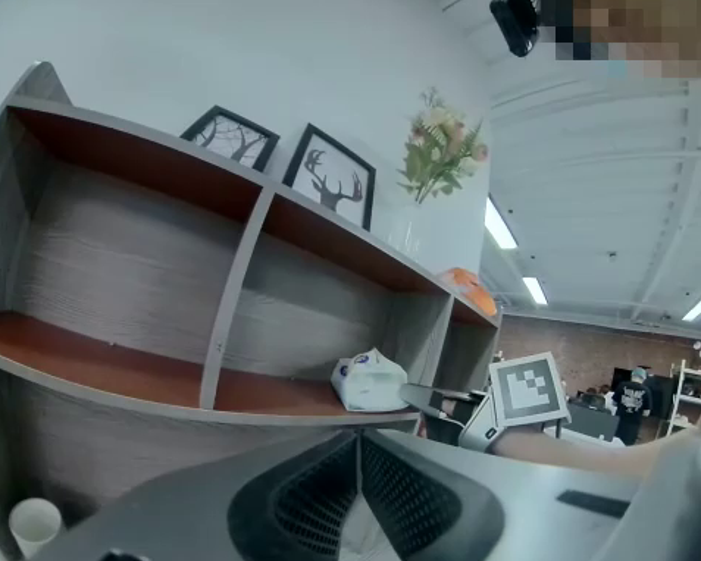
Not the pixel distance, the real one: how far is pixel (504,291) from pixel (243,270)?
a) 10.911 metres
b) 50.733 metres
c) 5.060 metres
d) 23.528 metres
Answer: c
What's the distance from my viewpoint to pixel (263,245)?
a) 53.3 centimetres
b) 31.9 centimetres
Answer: b
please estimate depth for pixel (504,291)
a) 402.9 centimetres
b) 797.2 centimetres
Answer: a
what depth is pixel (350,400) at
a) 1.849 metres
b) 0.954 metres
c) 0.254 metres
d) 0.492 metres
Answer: c
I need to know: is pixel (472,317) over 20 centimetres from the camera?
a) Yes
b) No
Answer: a
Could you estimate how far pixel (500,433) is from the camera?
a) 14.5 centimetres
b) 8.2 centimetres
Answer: a
